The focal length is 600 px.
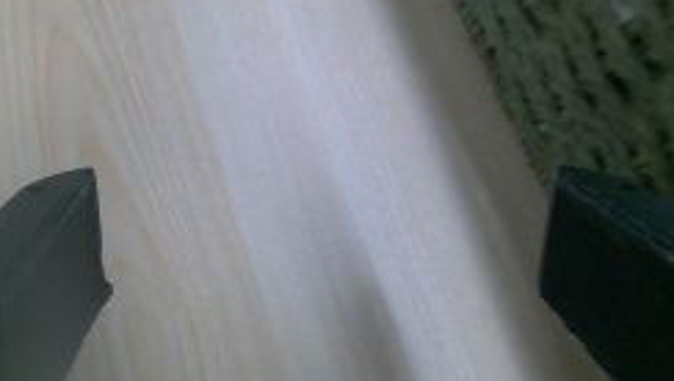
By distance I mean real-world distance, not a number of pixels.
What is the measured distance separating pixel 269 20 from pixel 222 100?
0.03 m

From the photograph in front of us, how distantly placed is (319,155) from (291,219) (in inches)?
0.83

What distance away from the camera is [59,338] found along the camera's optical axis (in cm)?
7.7

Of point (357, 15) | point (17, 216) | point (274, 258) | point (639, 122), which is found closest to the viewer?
point (17, 216)

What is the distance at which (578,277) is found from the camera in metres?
0.09

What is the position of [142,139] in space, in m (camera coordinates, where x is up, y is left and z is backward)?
(0.015, 0.059, -0.175)

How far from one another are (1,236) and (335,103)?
0.12m

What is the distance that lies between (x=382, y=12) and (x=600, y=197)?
0.12m

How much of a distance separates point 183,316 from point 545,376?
9.8 centimetres

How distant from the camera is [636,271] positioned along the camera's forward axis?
3.17 inches

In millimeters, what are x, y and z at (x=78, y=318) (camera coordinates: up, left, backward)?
(-18, 37, -83)

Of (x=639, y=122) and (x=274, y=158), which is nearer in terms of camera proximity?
(x=639, y=122)

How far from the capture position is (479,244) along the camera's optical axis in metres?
0.18

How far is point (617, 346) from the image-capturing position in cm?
8.5

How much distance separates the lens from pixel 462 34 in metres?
0.20

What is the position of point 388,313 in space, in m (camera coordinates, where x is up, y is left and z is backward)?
(-0.034, -0.013, -0.169)

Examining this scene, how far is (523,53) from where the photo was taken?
6.55 inches

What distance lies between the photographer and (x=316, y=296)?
0.17 metres

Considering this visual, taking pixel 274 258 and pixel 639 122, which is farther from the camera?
pixel 274 258

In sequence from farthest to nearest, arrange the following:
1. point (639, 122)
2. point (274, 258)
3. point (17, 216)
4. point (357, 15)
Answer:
point (357, 15), point (274, 258), point (639, 122), point (17, 216)

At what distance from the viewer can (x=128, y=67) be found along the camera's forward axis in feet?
0.59

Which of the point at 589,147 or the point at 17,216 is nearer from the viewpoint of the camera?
the point at 17,216
